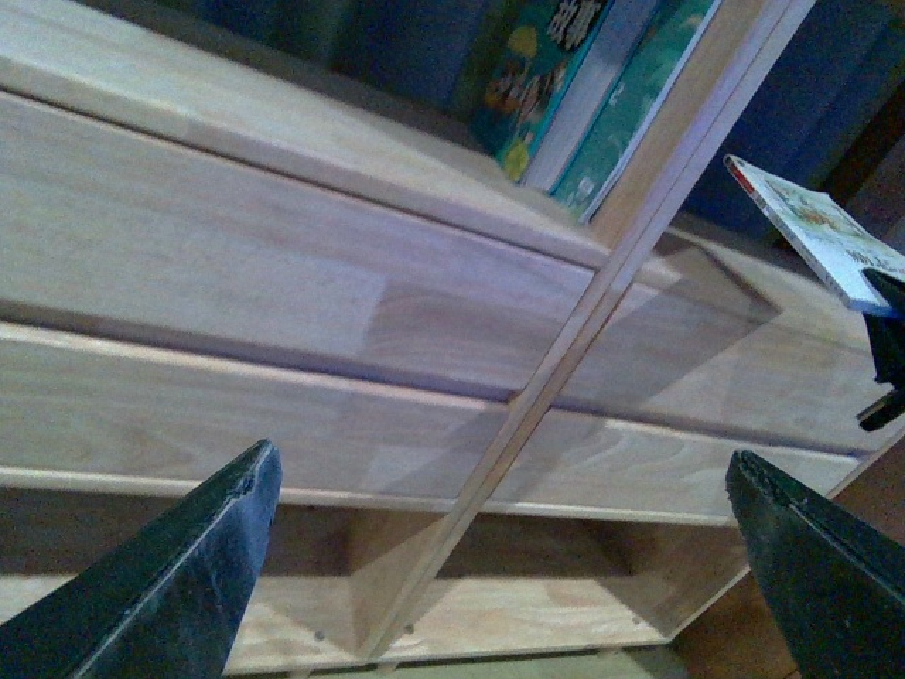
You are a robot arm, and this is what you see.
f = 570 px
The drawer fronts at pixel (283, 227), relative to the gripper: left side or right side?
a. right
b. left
b
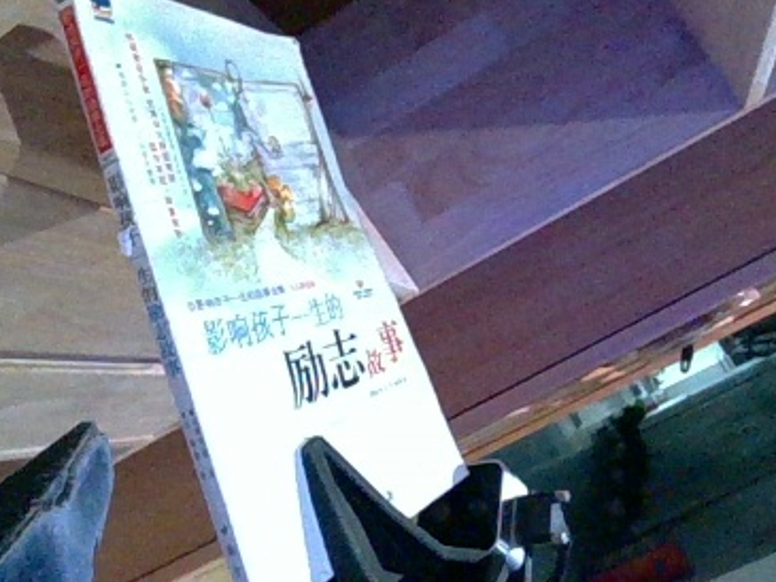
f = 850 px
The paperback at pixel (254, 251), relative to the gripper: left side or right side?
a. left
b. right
a
